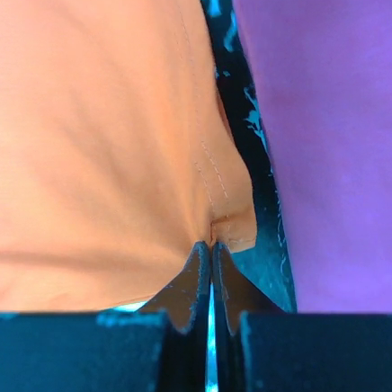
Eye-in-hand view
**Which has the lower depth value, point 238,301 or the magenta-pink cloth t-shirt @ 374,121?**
Point 238,301

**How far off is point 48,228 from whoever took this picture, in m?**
0.205 m

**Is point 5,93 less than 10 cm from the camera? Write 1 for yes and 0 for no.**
0

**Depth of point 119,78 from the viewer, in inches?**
7.2 in

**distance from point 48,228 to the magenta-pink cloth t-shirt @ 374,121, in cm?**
17.5 cm

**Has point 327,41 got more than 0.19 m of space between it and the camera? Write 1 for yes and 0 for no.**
0

